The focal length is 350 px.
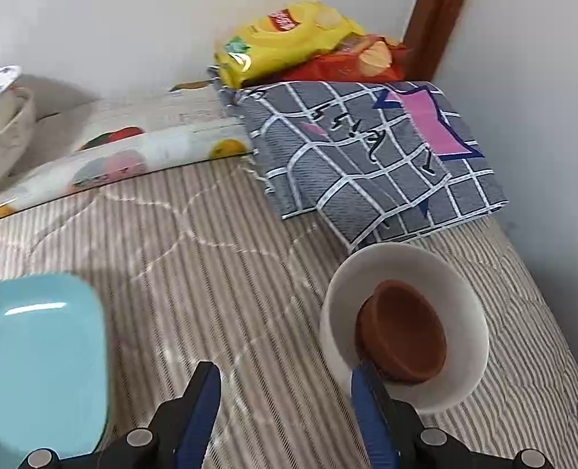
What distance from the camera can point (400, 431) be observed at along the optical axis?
0.07m

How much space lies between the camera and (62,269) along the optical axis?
9.85 inches

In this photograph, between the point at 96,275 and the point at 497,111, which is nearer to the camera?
the point at 96,275

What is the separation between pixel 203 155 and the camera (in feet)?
1.10

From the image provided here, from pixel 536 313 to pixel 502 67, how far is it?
0.36m

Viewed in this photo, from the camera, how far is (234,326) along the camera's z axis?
247 millimetres

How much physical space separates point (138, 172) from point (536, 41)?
533 millimetres

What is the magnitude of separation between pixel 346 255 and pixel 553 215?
1.124ft

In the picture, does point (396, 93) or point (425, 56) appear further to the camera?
point (425, 56)

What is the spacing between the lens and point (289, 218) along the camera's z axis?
318 millimetres

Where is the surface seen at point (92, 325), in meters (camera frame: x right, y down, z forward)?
(-0.135, 0.058, 0.205)

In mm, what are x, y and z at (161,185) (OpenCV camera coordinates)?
(-123, -50, 321)

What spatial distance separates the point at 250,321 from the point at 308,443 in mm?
99

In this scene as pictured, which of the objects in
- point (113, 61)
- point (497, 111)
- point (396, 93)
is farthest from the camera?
point (497, 111)

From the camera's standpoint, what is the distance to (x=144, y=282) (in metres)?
0.26

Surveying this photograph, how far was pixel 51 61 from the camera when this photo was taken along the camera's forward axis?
34.0 cm

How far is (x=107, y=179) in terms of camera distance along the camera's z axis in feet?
0.99
